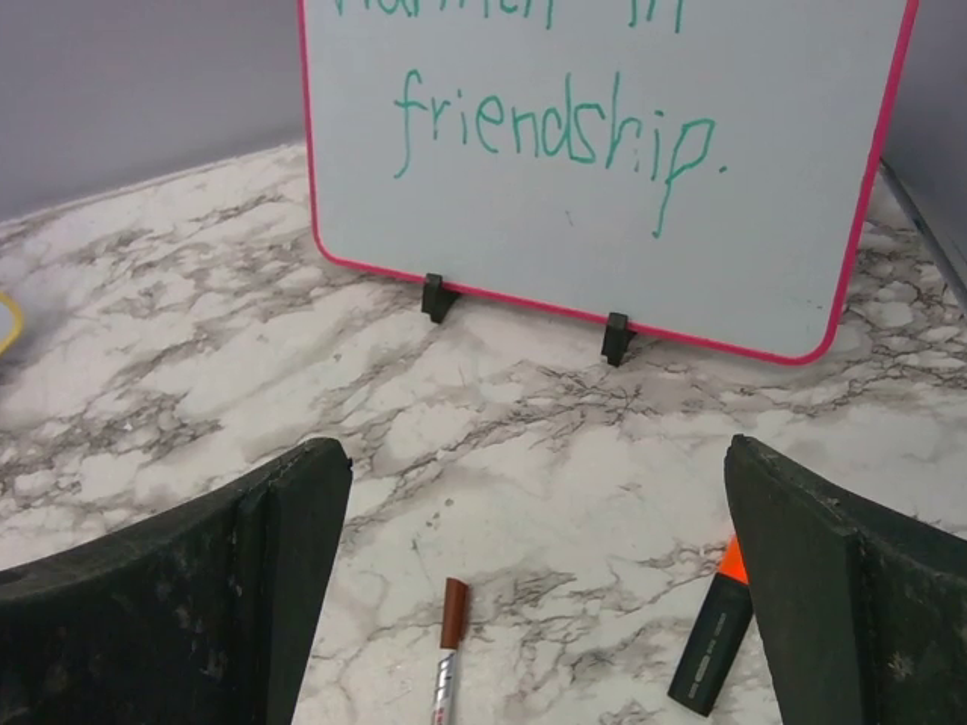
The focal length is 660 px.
The jaws are nearer to one of the marker located at column 724, row 618 and the whiteboard located at column 599, row 157, namely the marker.
